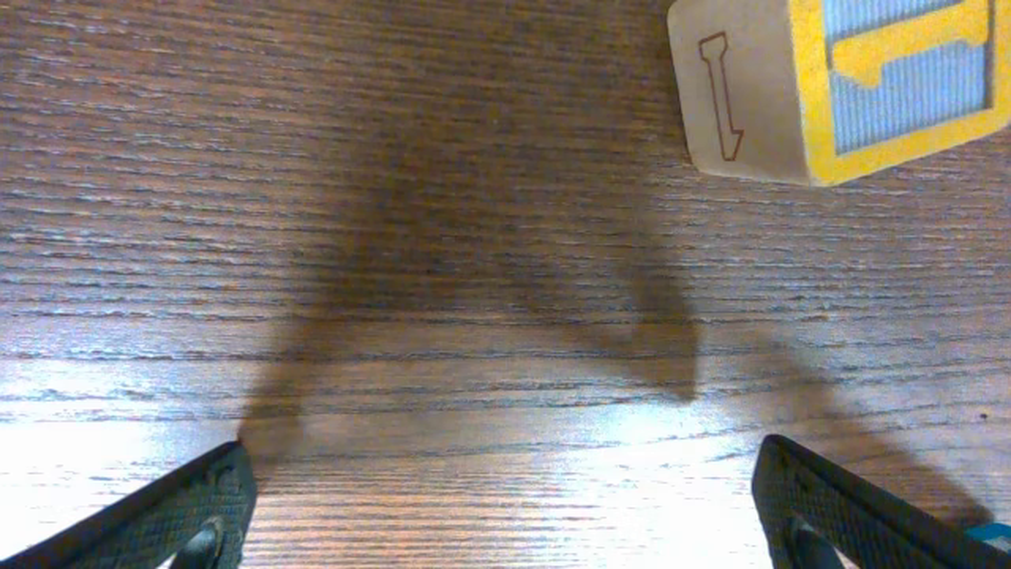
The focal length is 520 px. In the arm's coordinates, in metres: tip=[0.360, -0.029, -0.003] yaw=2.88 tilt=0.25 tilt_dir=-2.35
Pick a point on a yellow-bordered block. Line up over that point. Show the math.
Yellow-bordered block: at (833, 87)
Where the gripper would land: (497, 443)
Offset right in the picture ≈ 0.039 m
Offset up in the picture ≈ 0.064 m
Picture right, in the arm's axes = (cos(yaw), sin(yaw)) = (cos(2.88), sin(2.88)) = (-0.966, 0.259)
Picture up, in the arm's axes = (-sin(yaw), cos(yaw)) = (-0.259, -0.966)
Move = offset right × picture right + offset up × picture up = 0.039 × (-0.966, 0.259) + 0.064 × (-0.259, -0.966) = (-0.054, -0.052) m
Goal = tip + move = (0.360, -0.029) + (-0.054, -0.052) = (0.306, -0.081) m
Length of the move = √((-0.054)² + (-0.052)²) = 0.075 m
Lined up before the move (within 0.02 m)? 0.075 ≥ 0.02, so no
